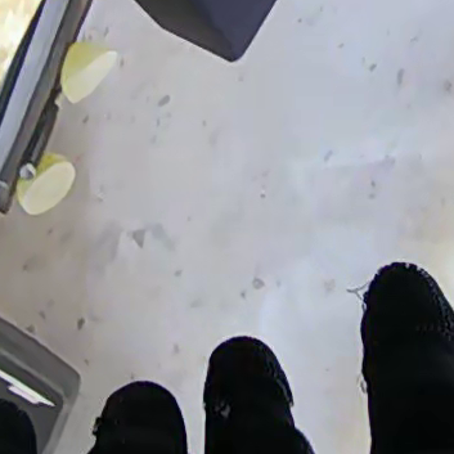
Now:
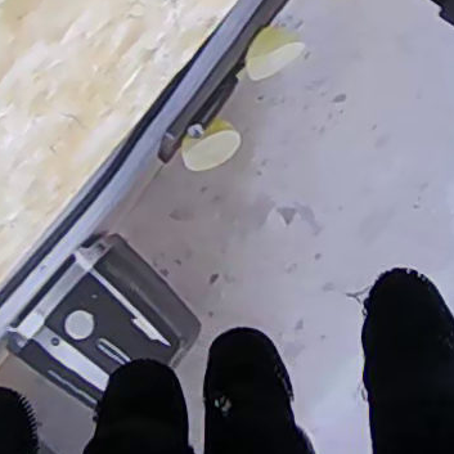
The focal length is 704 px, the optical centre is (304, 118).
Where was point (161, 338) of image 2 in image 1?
[43, 400]
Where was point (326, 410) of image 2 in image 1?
hidden
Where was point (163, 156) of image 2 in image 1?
[1, 206]
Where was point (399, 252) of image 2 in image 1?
[259, 249]
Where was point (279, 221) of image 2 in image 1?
[132, 246]
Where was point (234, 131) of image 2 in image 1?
[66, 162]
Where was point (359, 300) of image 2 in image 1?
[226, 309]
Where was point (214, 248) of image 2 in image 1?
[70, 292]
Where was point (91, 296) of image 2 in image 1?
out of view
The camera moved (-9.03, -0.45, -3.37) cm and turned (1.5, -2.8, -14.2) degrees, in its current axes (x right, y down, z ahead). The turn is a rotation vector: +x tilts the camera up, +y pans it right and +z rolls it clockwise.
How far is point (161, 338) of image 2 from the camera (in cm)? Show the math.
In image 1: (43, 400)
Lens distortion: small
With the camera's turn undone = (43, 400) rotated by (-1.5, 2.8, 14.2) degrees = (16, 348)
Shift in x = 16 - 161 = -145 px
Pixels from centre = 16 - 304 = -288 px
Depth = (focal length × move right - pixels from centre × move ahead) / shift = (704 × (-9.03) - (-288) × (-3.37)) / (-145) = (-6357.12 - 970.56) / (-145) = -7327.68 / (-145) = 50.5 cm
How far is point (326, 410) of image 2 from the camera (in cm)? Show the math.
In image 1: hidden, so can't triangulate
Depth by eye ≈ 45.3 cm
